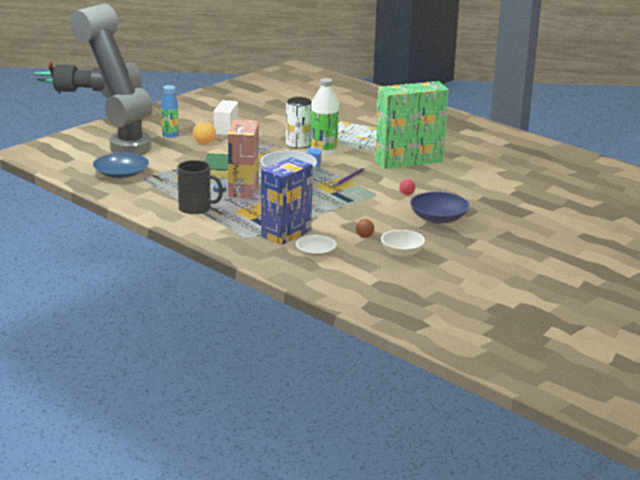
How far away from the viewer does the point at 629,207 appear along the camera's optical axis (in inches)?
117.38

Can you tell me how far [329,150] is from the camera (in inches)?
126.95

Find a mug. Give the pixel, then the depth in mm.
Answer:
(196, 187), 2860 mm

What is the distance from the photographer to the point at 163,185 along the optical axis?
3.034 metres

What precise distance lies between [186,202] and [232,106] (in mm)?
553

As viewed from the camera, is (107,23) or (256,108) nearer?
(107,23)

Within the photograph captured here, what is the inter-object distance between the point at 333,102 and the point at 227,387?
0.809m

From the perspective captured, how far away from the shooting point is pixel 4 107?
205.62 inches

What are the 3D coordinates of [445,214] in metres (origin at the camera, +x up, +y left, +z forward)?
(0.059, -0.291, 2.912)

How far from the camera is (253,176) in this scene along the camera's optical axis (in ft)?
9.684

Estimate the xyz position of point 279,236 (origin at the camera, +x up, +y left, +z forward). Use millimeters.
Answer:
(8, 89, 2750)

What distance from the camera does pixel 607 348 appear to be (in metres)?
2.391

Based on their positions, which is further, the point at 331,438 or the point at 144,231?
the point at 331,438

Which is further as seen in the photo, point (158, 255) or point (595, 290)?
point (158, 255)

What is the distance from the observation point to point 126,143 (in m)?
3.181

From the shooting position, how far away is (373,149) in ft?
10.707

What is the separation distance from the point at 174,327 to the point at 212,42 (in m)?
2.295

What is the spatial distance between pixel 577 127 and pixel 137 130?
2.497 meters
